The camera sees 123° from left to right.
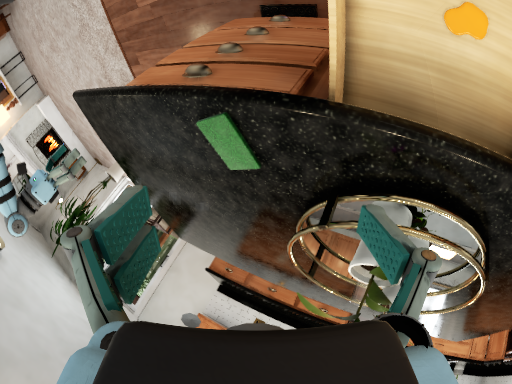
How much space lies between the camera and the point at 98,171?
510.9cm

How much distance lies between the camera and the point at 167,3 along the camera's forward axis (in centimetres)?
115.0

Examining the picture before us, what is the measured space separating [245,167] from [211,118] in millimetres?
141

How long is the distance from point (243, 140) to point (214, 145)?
9.0cm

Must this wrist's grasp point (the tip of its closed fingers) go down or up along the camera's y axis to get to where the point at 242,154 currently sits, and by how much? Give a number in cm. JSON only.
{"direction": "up", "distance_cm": 9.8}

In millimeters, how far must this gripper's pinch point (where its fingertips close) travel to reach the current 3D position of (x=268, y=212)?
561

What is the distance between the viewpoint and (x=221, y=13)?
1.106 meters

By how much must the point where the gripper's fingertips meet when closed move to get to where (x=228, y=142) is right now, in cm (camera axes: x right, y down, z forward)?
(-5.9, -12.2, 37.1)

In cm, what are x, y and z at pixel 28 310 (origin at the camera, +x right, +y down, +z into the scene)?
(-218.9, 114.0, 132.9)

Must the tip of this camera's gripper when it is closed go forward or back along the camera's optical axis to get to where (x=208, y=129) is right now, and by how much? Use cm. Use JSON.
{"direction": "forward", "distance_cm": 36.7}

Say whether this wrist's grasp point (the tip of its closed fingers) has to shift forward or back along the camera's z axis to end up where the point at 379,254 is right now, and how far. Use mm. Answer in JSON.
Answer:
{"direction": "back", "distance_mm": 27}

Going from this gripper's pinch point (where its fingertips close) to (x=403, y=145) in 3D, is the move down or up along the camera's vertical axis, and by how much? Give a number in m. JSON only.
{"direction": "up", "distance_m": 0.087}

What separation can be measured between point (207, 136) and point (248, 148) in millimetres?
105

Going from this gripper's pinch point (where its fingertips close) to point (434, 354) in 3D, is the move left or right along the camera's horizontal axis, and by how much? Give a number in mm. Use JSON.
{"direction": "right", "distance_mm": 35}

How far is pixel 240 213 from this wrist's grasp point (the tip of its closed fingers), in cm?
66.5

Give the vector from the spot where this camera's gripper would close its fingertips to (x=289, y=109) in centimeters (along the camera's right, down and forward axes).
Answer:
(5.4, -15.1, 23.9)

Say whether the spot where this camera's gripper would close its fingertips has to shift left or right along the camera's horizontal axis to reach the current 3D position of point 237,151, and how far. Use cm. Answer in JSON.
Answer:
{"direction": "left", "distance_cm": 4.1}

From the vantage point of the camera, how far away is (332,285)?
3.120 ft

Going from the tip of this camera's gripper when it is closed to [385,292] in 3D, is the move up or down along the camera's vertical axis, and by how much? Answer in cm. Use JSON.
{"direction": "down", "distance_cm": 24.2}

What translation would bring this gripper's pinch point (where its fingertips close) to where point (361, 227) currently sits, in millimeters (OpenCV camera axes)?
(61, 5, -4)
